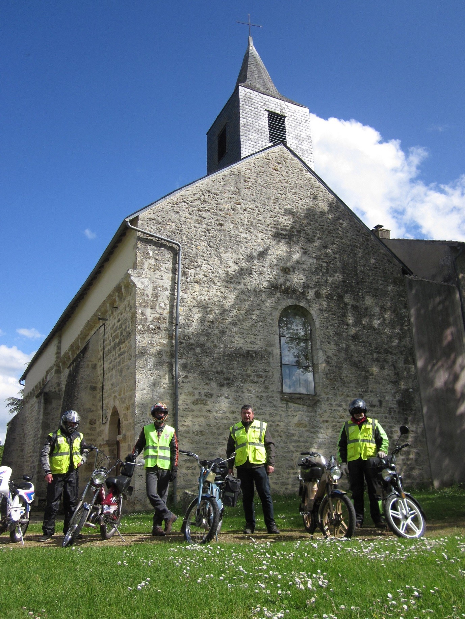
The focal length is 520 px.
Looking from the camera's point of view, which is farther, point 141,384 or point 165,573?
point 141,384

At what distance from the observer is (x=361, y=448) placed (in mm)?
6969

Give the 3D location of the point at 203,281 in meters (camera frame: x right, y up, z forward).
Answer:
(-0.69, 0.68, 12.47)

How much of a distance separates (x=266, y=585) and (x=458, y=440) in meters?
12.7

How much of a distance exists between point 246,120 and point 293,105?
2606mm

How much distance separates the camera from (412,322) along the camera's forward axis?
600 inches

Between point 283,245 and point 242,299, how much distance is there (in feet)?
7.02

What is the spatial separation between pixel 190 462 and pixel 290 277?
541 cm

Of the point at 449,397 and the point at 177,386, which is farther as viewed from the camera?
the point at 449,397

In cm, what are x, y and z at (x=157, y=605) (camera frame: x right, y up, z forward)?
(-50, -197, 347)

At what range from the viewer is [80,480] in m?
14.2

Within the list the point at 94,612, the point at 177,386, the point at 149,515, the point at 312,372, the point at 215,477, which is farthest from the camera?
the point at 312,372

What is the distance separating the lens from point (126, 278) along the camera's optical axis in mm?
11961

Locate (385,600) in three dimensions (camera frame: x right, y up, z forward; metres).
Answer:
(0.99, -1.89, 3.38)

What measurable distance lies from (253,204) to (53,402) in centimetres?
924

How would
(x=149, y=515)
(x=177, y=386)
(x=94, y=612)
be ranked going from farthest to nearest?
1. (x=177, y=386)
2. (x=149, y=515)
3. (x=94, y=612)

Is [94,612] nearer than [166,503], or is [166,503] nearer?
[94,612]

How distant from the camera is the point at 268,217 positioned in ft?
45.8

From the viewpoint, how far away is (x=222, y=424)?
1163 cm

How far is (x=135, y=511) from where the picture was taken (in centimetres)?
1016

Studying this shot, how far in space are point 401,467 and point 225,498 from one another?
8730 millimetres

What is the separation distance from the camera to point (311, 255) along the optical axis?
46.9 ft

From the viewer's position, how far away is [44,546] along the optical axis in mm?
6363
